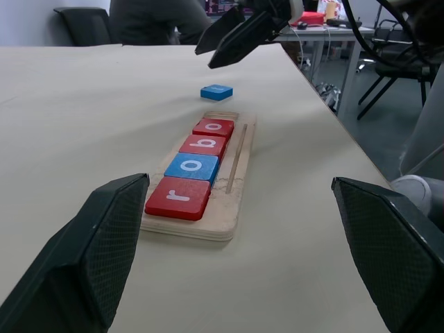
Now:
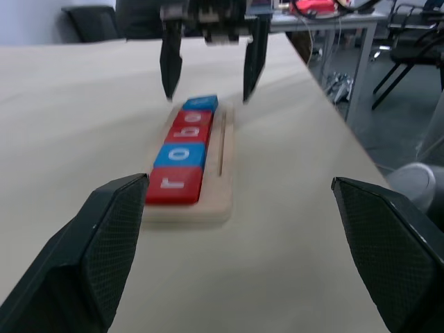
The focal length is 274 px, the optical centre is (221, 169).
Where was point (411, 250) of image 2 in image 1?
on the gripper
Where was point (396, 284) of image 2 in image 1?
on the gripper
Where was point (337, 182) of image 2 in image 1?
on the gripper
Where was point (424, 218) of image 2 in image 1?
on the gripper
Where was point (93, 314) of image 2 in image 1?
on the gripper
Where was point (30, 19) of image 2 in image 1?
[19, 19]
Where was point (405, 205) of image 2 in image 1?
on the gripper
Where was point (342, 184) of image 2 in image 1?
on the gripper
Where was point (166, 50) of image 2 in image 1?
moved
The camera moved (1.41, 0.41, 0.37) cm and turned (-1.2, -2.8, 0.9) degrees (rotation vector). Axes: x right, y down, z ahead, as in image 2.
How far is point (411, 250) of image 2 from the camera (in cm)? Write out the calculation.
Match in image 1: it moves with the camera, so can't triangulate
Estimated depth ≈ 6.1 cm
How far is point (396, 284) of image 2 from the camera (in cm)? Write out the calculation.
Match in image 1: it moves with the camera, so can't triangulate
Estimated depth ≈ 6.5 cm
